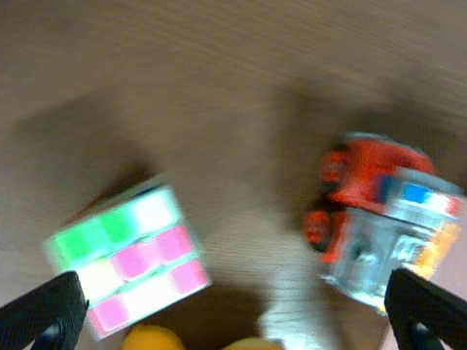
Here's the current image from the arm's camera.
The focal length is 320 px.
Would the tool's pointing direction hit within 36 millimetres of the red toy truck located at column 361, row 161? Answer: No.
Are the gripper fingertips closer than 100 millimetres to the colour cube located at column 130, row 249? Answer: Yes.
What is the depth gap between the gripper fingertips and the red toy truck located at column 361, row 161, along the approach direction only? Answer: About 4.0 inches.
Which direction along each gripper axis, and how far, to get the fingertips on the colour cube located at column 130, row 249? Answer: Left by 2.0 inches, down by 1.0 inches, forward by 1.9 inches.
